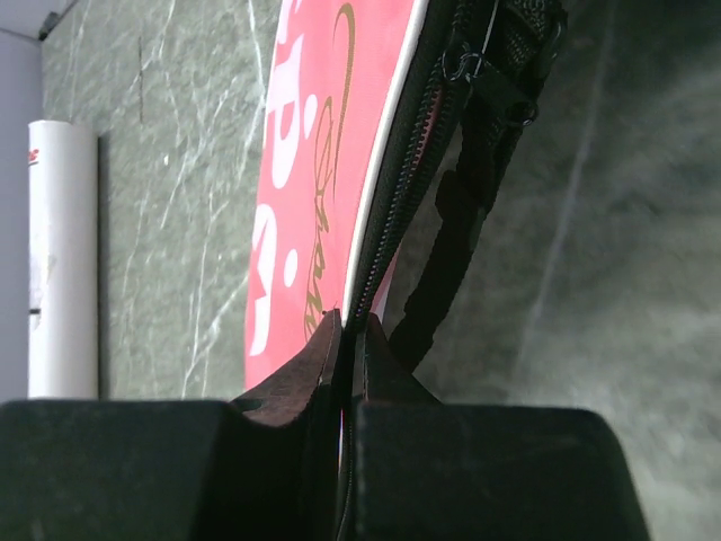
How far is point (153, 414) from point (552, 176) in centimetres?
22.9 centimetres
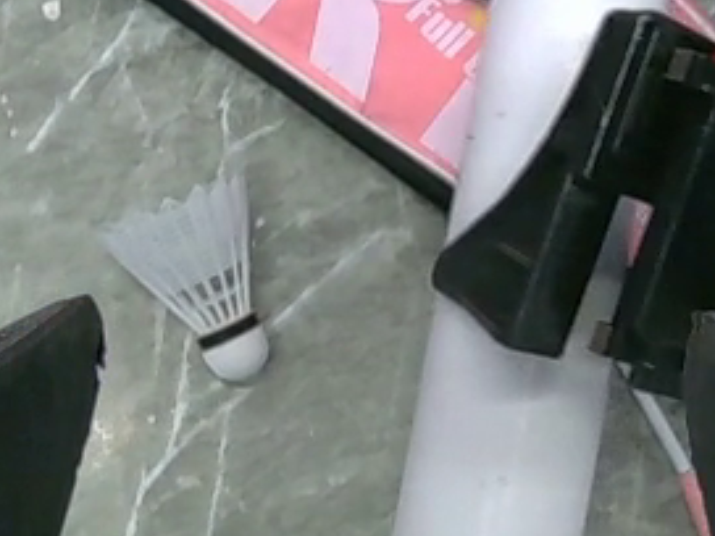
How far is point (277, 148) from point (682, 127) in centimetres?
23.2 centimetres
